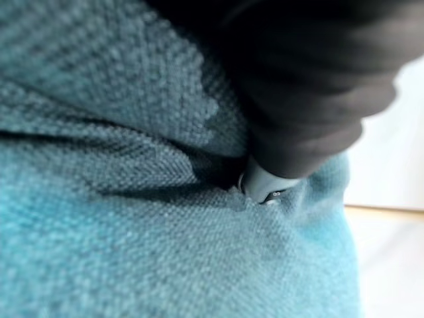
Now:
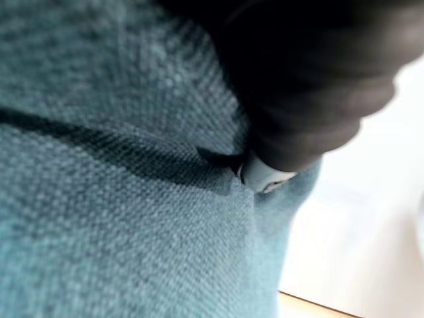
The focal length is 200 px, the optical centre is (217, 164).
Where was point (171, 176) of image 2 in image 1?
moved
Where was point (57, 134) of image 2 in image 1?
moved
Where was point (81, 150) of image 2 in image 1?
moved
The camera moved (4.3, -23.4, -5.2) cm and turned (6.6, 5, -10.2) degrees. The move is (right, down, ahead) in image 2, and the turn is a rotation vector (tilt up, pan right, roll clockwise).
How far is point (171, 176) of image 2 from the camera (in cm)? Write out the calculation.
Same point in image 1: it moved, so can't triangulate
Estimated depth ≈ 8.2 cm
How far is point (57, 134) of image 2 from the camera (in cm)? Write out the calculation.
Same point in image 1: it moved, so can't triangulate
Estimated depth ≈ 6.0 cm
